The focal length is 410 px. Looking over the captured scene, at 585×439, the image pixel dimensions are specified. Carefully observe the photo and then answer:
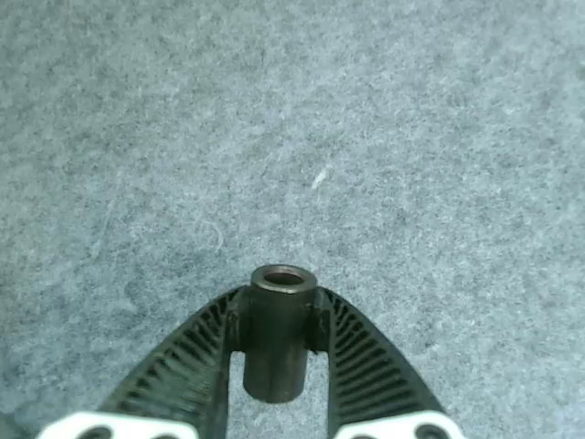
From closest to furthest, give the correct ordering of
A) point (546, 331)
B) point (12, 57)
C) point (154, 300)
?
1. point (546, 331)
2. point (154, 300)
3. point (12, 57)

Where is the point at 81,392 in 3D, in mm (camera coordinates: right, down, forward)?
(-103, 80, 192)

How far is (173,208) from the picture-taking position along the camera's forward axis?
0.198 meters

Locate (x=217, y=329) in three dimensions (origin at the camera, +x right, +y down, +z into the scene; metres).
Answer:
(-0.021, 0.027, 0.103)

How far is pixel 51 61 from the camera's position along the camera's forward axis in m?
0.219

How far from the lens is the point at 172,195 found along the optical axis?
0.654 feet

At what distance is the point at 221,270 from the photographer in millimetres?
191

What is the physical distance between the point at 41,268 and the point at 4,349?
4.3cm

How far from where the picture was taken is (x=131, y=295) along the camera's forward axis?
19.5 centimetres

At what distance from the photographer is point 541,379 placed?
0.167 metres

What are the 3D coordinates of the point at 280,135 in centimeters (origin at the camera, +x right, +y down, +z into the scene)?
(-1.1, -4.0, 19.6)

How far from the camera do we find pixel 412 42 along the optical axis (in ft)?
0.637

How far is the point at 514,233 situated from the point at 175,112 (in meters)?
0.167

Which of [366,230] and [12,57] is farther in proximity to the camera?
[12,57]

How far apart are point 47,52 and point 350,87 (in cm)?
16.4

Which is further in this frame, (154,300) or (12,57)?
(12,57)

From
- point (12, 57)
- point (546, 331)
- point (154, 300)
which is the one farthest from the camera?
point (12, 57)

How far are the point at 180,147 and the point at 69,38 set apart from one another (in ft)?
0.297

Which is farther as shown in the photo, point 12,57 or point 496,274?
point 12,57

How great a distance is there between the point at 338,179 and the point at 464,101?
0.067 meters

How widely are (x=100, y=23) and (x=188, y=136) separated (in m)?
0.083

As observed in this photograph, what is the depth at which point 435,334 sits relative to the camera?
175 mm

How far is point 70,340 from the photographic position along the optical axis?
0.644 ft
